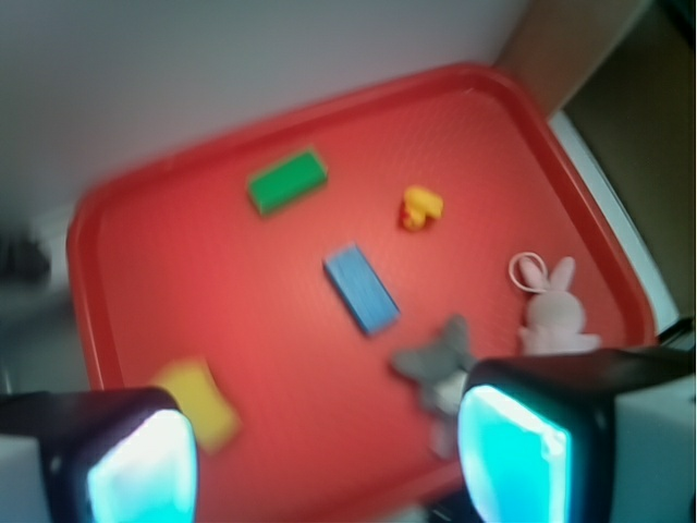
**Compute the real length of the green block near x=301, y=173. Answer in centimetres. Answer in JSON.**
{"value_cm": 6.6}

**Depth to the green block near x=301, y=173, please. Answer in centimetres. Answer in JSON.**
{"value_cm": 31.1}

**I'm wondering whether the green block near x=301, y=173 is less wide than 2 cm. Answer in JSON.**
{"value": false}

